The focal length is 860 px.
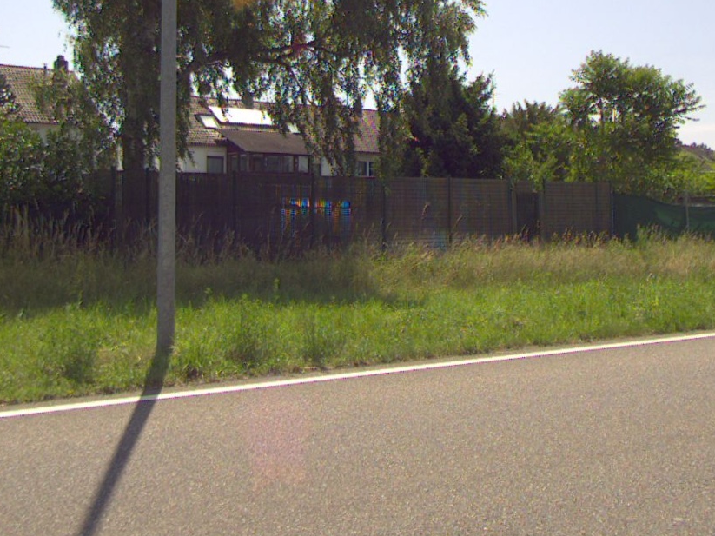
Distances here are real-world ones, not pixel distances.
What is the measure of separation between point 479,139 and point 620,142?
408 cm

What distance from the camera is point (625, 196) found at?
2636cm

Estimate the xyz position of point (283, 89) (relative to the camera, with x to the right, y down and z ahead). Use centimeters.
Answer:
(-182, -423, 2069)

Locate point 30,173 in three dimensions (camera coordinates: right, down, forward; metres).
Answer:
(-6.89, -1.90, 17.54)

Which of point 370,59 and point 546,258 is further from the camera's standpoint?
point 370,59

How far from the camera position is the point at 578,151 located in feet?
88.4

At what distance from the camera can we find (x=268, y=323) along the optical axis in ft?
25.7

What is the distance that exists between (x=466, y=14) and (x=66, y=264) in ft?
38.5

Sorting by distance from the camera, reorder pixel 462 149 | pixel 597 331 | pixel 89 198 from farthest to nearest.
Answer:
pixel 462 149
pixel 89 198
pixel 597 331

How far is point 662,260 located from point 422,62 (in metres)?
7.87

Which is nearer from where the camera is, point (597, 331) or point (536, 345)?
point (536, 345)

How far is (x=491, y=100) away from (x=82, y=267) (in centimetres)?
1717

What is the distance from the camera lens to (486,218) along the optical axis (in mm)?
23441

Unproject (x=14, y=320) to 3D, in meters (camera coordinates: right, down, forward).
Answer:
(-3.33, 0.49, 8.17)

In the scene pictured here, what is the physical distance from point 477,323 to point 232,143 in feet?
155

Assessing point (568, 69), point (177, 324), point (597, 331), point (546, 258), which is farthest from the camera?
point (568, 69)

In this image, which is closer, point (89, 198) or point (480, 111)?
point (89, 198)

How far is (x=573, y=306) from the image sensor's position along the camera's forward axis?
990 cm

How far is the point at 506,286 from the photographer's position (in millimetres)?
12739

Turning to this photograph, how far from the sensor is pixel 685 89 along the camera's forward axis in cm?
2562

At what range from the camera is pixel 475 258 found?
13.6 m

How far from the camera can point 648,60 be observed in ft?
82.5

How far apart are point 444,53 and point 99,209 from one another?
8.31m
